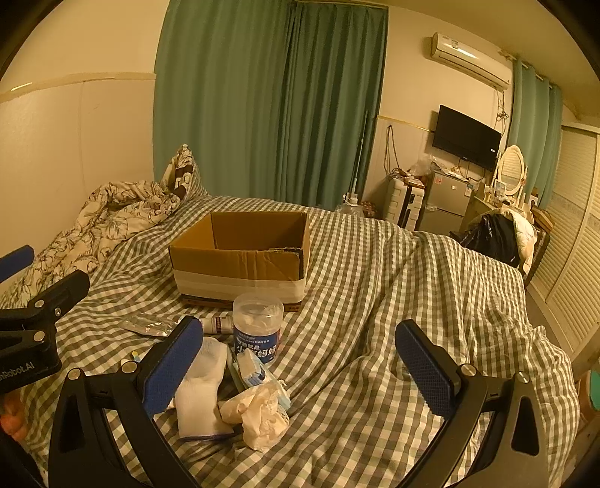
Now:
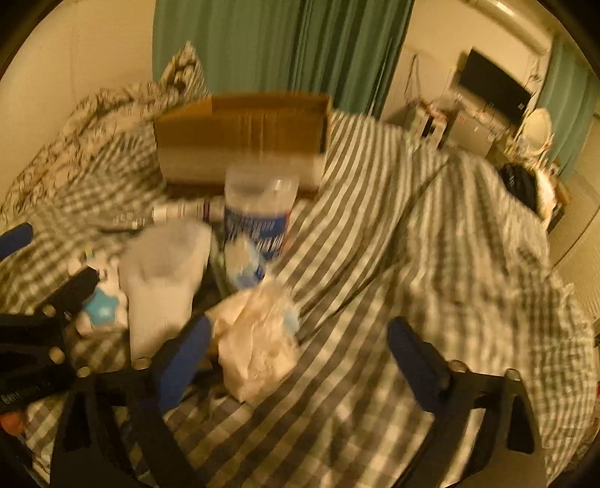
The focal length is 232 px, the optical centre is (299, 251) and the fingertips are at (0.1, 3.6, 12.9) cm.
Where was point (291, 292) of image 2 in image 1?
[283, 383]
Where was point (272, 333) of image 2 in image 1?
[271, 410]
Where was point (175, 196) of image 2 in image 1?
[189, 305]
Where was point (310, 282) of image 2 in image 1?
[297, 375]
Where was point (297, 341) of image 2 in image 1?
[288, 414]
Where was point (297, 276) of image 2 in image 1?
[288, 371]
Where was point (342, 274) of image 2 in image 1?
[321, 366]
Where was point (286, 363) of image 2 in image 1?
[282, 426]
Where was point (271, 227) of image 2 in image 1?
[267, 341]
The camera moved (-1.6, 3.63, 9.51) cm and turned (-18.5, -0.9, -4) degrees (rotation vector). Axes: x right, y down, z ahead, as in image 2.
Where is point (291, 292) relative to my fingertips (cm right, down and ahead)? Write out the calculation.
Same point in image 1: (283, 383)
Lens distortion: too large to triangulate
Depth by eye ≈ 21.0 cm
Right of the camera = (x - centre x) · depth / focal length = (291 - 299) · 21.0 / 232 = -0.7 cm
Down from the camera = (y - centre y) · depth / focal length = (292 - 251) · 21.0 / 232 = 3.7 cm
Offset = (right, down, depth) - fingertips = (-0.7, 3.7, 21.0) - (0.1, 3.6, 12.9) = (-0.8, 0.1, 8.1) cm
Would the fingertips close on that exact spot? no
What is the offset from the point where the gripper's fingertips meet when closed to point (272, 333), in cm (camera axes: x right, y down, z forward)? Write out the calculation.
Same point in image 1: (271, 410)
Lens distortion: too large to triangulate
Depth by eye ≈ 12.1 cm
Right of the camera ≈ -1.5 cm
Down from the camera ≈ 4.5 cm
Offset = (right, down, depth) - fingertips = (-1.5, 4.5, 12.1) - (0.1, 3.6, 12.9) = (-1.6, 0.9, -0.8) cm
Would the fingertips close on that exact spot? yes
